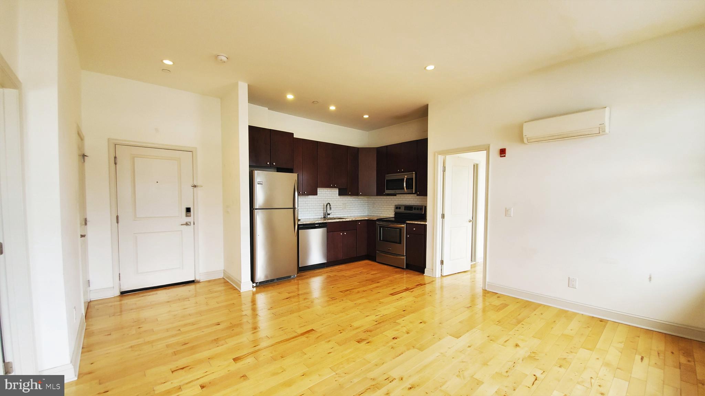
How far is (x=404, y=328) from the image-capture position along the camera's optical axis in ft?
8.93

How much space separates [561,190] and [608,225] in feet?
1.84

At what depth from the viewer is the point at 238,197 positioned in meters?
3.83

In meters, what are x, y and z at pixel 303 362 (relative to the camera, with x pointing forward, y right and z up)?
(2.17, -0.40, -1.34)

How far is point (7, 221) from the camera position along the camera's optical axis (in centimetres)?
165

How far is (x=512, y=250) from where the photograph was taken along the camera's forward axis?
3574 mm

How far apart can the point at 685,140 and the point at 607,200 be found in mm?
778

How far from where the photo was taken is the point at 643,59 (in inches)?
105

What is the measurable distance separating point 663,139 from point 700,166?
354 millimetres

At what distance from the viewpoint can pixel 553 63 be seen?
314 centimetres

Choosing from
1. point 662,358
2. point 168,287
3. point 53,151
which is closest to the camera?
point 53,151

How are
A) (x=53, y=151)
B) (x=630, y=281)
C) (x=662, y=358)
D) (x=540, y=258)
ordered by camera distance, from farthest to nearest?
1. (x=540, y=258)
2. (x=630, y=281)
3. (x=662, y=358)
4. (x=53, y=151)

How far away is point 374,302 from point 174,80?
13.2ft

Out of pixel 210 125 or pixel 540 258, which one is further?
pixel 210 125

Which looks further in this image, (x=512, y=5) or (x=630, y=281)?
(x=630, y=281)

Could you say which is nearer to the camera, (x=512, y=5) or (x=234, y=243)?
(x=512, y=5)

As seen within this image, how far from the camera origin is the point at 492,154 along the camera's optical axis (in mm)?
3713

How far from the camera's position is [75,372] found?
1.98 m

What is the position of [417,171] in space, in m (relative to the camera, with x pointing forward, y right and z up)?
(5.04, 1.23, 0.50)

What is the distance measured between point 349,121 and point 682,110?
460 centimetres

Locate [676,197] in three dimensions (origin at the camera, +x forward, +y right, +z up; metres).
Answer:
(2.53, 3.09, 0.00)

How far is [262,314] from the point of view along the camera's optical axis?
3053mm

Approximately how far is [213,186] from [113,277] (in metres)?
1.74
